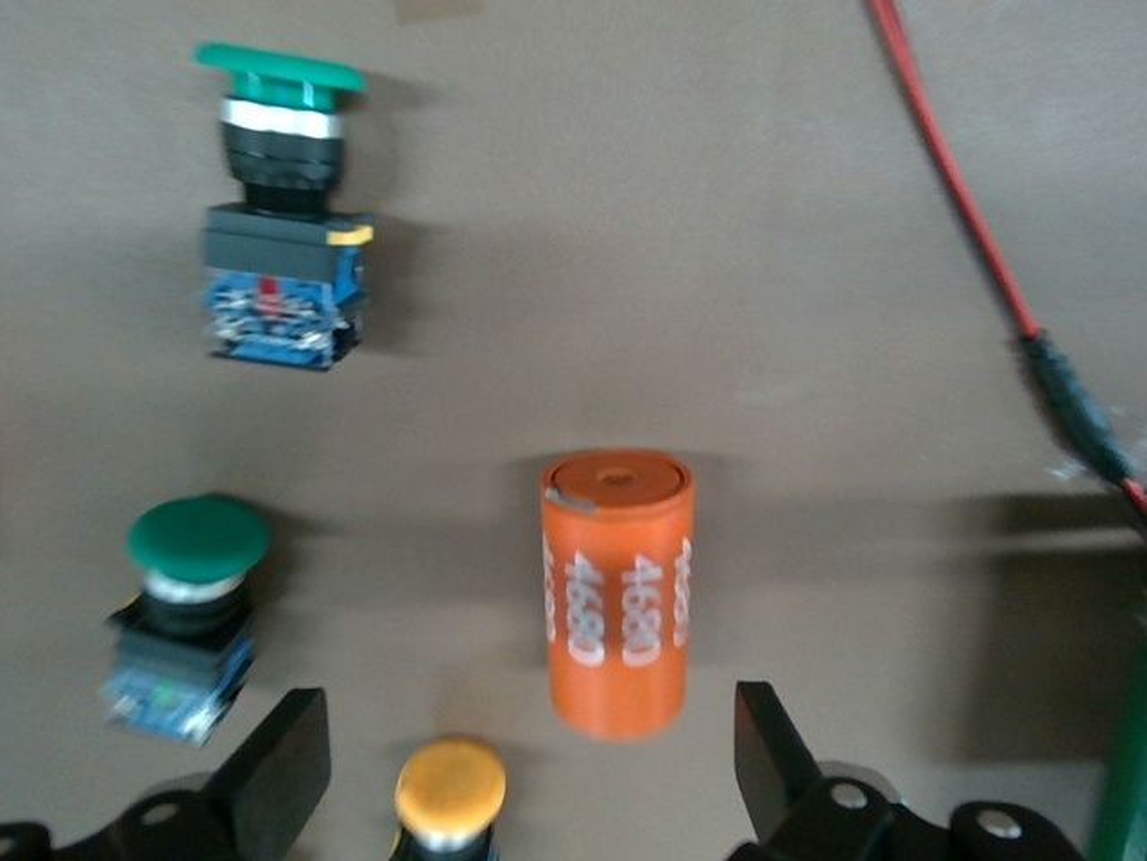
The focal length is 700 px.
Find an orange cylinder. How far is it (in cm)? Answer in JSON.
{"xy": [615, 503], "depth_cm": 18.9}
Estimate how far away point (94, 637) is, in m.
0.25
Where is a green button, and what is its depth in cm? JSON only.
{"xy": [201, 539], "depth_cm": 21.5}
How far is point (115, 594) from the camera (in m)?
0.25
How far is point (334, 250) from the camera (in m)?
0.18
